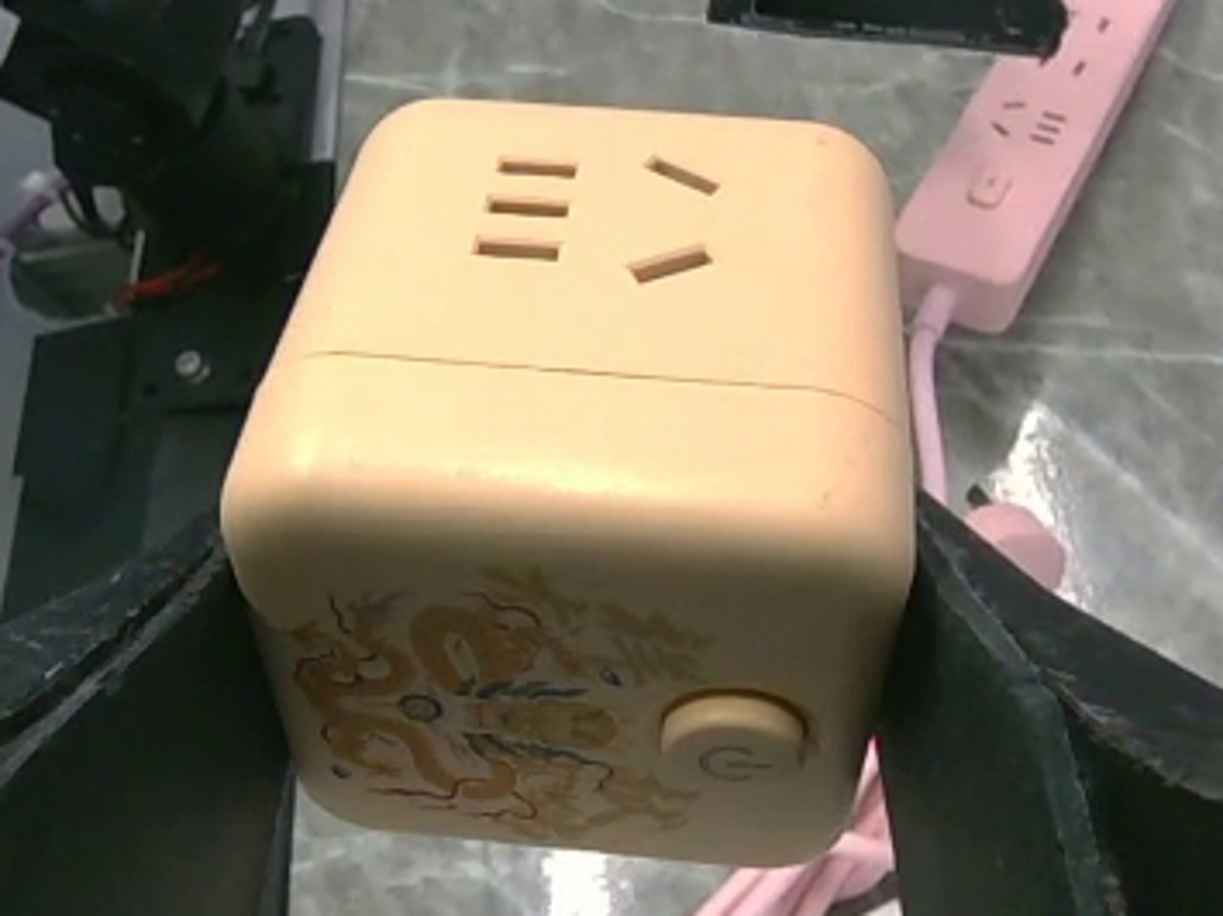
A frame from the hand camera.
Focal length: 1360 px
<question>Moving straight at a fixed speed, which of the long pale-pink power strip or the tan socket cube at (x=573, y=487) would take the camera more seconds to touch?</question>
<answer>the long pale-pink power strip</answer>
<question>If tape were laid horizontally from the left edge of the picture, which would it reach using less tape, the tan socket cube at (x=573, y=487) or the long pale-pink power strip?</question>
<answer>the tan socket cube</answer>
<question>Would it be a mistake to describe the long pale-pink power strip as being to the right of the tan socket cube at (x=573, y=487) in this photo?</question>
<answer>no</answer>
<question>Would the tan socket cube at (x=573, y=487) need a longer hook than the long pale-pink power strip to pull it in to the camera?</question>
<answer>no</answer>
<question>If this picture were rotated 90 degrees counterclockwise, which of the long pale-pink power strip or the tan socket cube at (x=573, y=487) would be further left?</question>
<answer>the long pale-pink power strip</answer>
